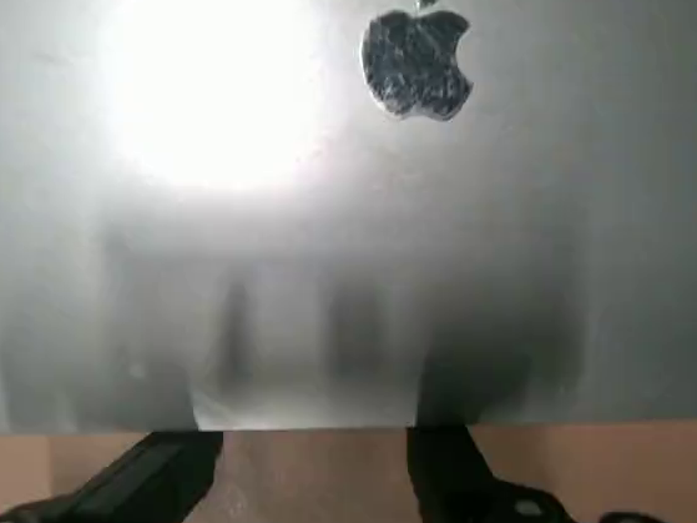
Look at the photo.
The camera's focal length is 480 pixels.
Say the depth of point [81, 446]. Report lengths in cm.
Approx. 14.4 cm.
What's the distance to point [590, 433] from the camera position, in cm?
Approx. 15.9 cm.
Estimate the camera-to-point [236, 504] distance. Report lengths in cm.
Approx. 15.0 cm.
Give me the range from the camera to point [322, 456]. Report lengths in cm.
Approx. 15.1 cm.
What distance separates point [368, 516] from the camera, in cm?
Approx. 15.3 cm.
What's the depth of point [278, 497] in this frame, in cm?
Approx. 15.1 cm.
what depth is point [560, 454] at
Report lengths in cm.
Approx. 15.9 cm.
